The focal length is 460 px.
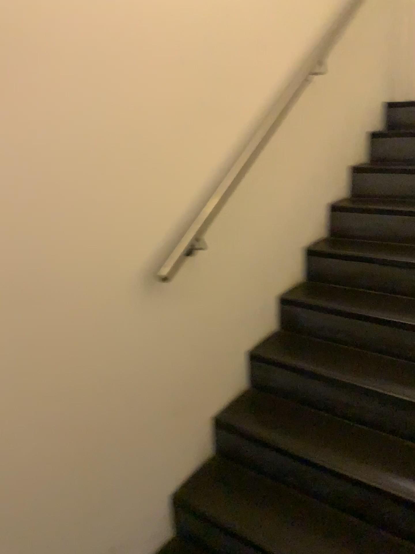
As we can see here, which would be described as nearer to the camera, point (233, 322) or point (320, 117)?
point (233, 322)

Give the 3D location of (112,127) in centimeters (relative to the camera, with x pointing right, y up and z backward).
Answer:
(-25, 38, -122)

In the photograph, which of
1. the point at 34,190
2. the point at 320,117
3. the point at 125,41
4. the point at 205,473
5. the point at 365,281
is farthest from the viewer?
the point at 320,117

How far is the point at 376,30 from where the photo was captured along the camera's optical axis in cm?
272

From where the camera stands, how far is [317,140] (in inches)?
89.5

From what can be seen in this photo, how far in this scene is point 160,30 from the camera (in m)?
1.30

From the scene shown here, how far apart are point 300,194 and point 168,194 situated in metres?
0.95

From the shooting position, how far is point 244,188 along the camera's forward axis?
179cm

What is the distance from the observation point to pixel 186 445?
172 centimetres

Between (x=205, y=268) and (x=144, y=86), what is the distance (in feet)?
2.12

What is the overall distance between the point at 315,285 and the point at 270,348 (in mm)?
422

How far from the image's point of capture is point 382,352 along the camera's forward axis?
1870 millimetres

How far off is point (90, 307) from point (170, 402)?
0.54 meters

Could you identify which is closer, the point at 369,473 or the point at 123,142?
the point at 123,142

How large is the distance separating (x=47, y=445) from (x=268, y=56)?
5.09ft

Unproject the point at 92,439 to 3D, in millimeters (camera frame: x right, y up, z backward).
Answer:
(-327, -484, -1328)

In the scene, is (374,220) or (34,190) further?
(374,220)

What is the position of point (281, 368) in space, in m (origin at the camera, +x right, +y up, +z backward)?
(0.30, -0.40, -1.88)

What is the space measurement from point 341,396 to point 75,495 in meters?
0.99

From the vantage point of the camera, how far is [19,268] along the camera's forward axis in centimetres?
106

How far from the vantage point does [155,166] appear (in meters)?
1.38

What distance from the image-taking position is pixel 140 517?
1.56m

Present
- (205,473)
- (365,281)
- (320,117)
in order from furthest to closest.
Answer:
(320,117) → (365,281) → (205,473)
